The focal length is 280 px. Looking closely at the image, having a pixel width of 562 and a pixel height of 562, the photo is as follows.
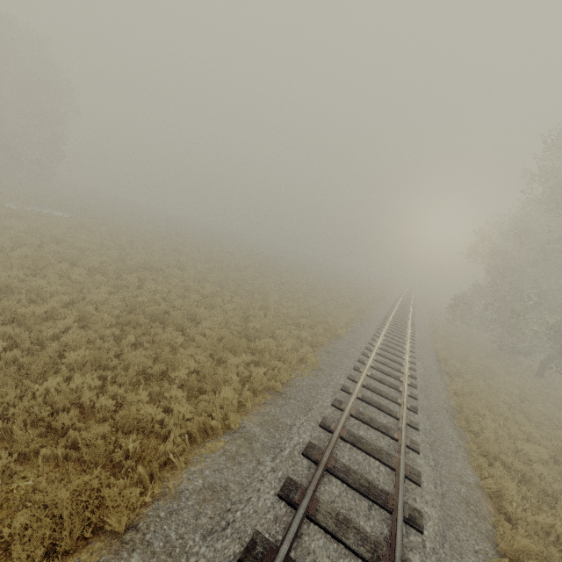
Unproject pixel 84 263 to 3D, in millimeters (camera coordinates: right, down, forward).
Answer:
(-9713, -847, 13906)

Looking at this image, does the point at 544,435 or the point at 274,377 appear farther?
the point at 544,435

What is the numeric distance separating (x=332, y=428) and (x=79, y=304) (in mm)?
9242

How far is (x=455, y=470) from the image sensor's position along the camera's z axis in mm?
7438

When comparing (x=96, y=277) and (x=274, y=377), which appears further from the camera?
(x=96, y=277)

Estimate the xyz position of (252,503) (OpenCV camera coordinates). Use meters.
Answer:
(-0.48, 3.72, 4.70)

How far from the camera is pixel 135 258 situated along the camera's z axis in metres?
18.8

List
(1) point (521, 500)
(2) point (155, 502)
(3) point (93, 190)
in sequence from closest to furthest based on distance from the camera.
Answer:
(2) point (155, 502), (1) point (521, 500), (3) point (93, 190)

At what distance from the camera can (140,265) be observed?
17203 millimetres

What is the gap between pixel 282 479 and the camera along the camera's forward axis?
209 inches

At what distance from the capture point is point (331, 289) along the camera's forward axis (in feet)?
97.5

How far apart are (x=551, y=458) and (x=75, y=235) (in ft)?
92.5

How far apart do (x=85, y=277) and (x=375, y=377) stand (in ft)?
43.9

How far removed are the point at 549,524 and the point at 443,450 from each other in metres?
2.35

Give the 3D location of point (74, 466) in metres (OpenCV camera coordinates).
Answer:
(-3.71, 3.33, 5.04)

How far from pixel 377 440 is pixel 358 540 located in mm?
3038

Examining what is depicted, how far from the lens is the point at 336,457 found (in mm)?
6281

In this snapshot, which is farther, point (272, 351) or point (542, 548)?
point (272, 351)

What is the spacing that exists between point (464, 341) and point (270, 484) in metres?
26.7

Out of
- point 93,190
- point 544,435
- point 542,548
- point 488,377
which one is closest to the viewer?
point 542,548

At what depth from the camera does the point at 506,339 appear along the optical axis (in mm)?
25141

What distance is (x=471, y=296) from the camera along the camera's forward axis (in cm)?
2672
